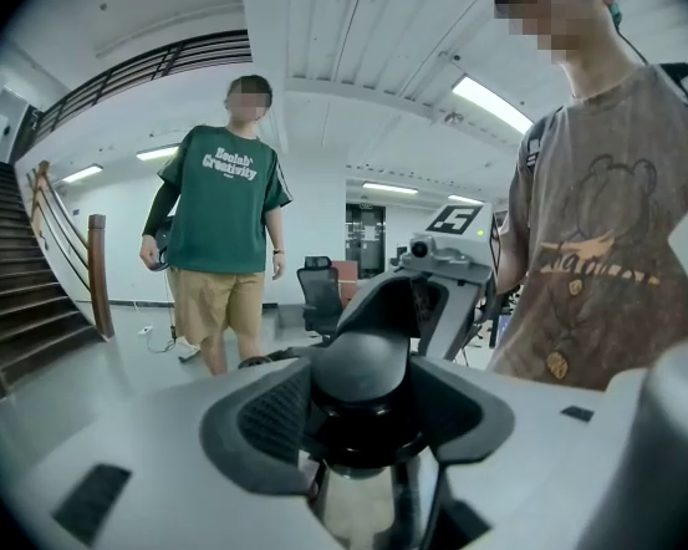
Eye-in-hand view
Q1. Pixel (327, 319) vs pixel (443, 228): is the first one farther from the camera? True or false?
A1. True.

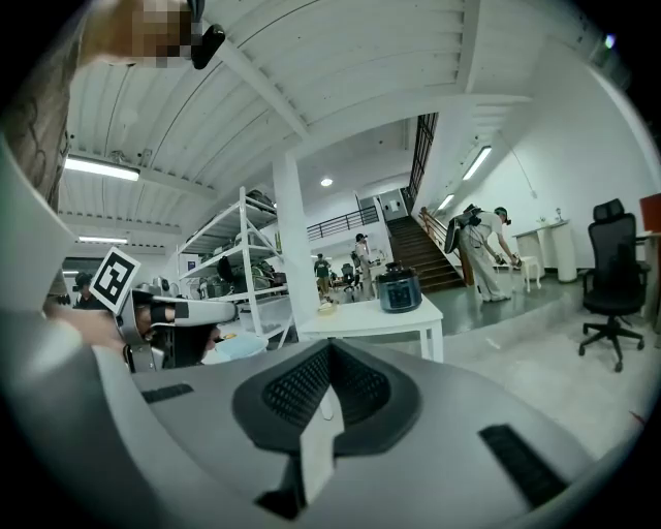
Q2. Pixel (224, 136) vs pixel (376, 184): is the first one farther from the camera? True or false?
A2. False.

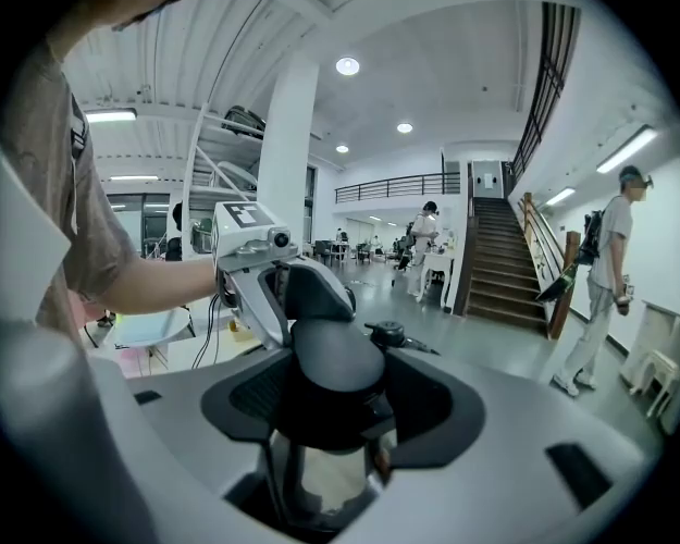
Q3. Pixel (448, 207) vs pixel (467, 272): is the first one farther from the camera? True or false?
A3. True.

